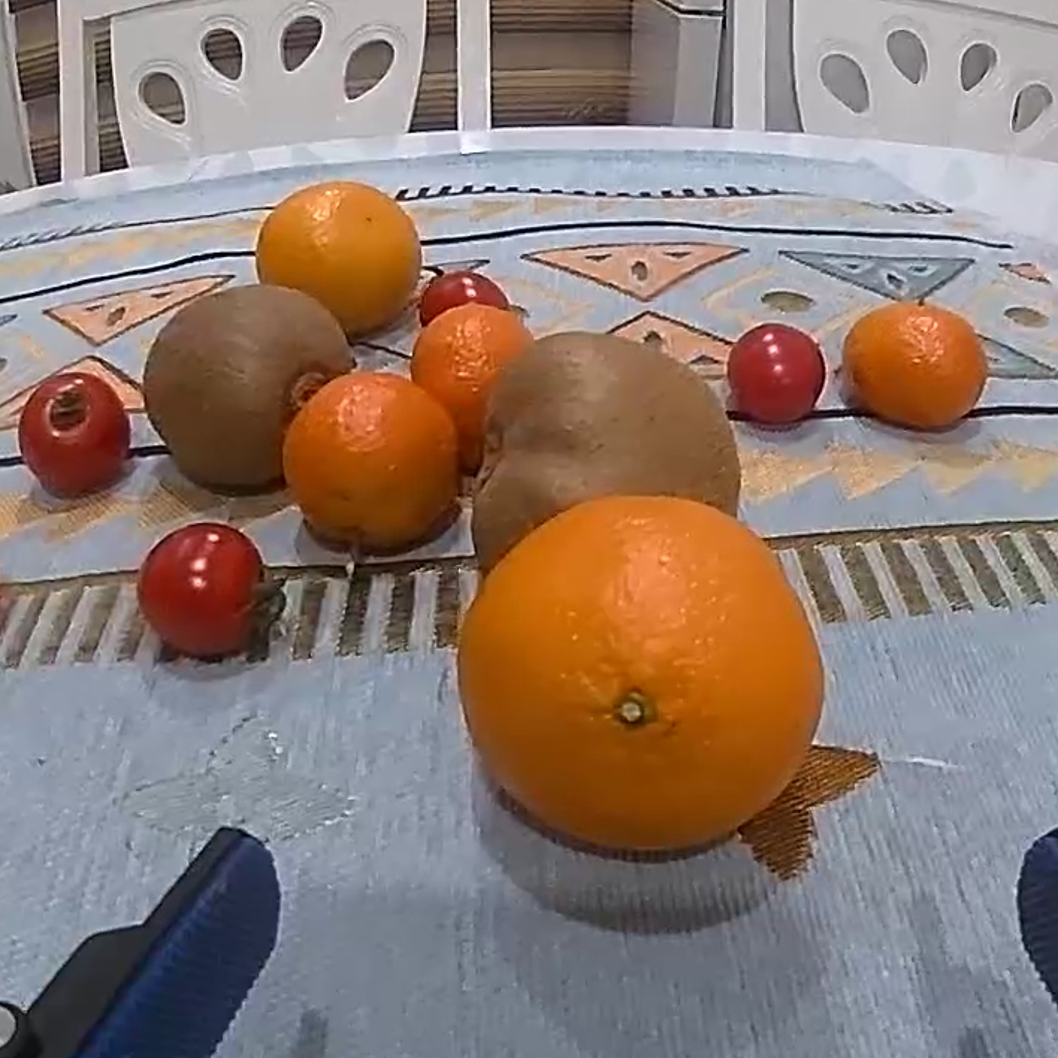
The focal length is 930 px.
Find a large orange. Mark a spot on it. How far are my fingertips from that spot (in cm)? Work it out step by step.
Where the fingertips would meet: pixel (650, 836), depth ≈ 12.9 cm
Large orange: pixel (637, 655), depth ≈ 12.7 cm
Forward = object depth − fingertip depth = 12.7 − 12.9 = -0.2 cm
Right of the fingertips ≈ -0.2 cm
Down from the fingertips ≈ -2.6 cm
Distance = √(forward² + right² + down²) = √((-0.2)² + (-0.2)² + (-2.6)²) = 2.6 cm
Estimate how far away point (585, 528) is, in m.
0.141
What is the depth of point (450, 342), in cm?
22.3
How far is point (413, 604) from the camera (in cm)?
20.1
